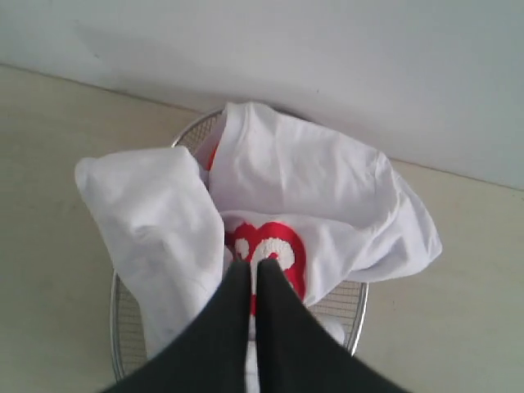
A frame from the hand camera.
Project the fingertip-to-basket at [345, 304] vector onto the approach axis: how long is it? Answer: 0.220 meters
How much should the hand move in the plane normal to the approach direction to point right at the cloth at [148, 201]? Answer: left: 0.077 meters, then down: 0.043 meters
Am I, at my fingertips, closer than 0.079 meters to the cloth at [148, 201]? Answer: no
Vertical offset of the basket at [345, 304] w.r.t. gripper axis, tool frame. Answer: down: 0.176 meters
